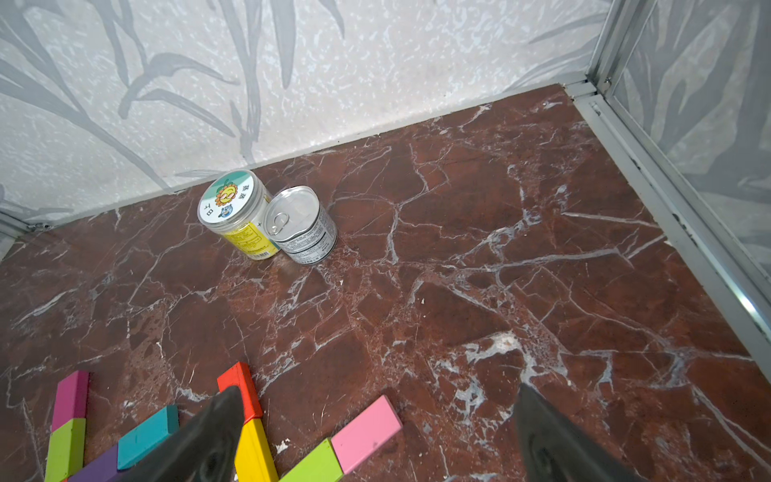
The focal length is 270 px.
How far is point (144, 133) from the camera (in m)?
0.471
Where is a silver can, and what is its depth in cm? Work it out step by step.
Pixel: (301, 228)
Endpoints: (274, 243), (325, 210)
Size in pixels = √((325 − 274)² + (243 − 210)²) = 61 px
Physical size ≈ 6.7 cm
Distance from the camera = focal length × physical size / size in pixels = 270 × 6.7 / 61 = 29.7 cm
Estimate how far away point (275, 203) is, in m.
0.343
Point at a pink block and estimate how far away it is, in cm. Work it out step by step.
Pixel: (373, 427)
Endpoints: (337, 457), (394, 410)
Size in pixels = √((394 − 337)² + (457 − 410)²) = 74 px
Physical size ≈ 6.3 cm
Distance from the camera = focal length × physical size / size in pixels = 270 × 6.3 / 74 = 23.0 cm
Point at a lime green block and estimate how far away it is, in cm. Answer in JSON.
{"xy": [68, 437], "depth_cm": 31.5}
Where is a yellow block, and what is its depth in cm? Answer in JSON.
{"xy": [250, 467], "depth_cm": 25.4}
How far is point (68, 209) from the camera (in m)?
0.596
